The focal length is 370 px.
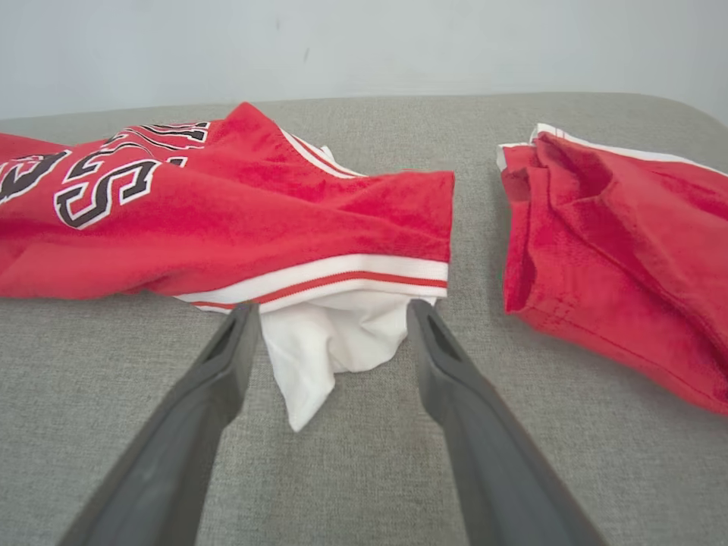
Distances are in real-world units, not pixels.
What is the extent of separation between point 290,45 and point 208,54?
0.366 feet

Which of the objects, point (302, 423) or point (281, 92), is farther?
point (281, 92)

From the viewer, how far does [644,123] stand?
1.073ft

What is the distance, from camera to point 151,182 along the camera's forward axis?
0.17 m

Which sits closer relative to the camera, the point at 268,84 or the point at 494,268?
the point at 494,268

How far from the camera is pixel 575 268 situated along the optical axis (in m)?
0.15

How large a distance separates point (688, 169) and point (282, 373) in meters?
0.26

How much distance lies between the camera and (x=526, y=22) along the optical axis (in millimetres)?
443

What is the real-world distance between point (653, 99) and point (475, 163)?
0.26m

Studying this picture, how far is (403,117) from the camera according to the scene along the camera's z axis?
1.052 ft

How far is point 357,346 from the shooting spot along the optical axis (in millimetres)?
166

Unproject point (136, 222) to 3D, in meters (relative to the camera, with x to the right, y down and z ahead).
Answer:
(-0.111, -0.025, 0.174)

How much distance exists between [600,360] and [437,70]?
43.8 cm

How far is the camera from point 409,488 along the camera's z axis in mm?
146

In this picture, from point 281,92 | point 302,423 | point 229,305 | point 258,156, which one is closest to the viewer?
point 302,423

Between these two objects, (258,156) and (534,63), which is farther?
(534,63)

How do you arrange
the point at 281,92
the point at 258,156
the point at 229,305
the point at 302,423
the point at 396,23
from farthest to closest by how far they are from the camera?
the point at 281,92 → the point at 396,23 → the point at 258,156 → the point at 229,305 → the point at 302,423

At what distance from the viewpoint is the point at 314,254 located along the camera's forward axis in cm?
15.2

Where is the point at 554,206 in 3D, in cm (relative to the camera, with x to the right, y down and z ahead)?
(8.2, -2.9, 16.3)

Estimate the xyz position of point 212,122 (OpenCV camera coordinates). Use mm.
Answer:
(-102, -102, 244)

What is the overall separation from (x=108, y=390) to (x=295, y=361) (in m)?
0.09

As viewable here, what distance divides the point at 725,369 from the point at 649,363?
0.03m

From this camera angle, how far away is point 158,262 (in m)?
0.16
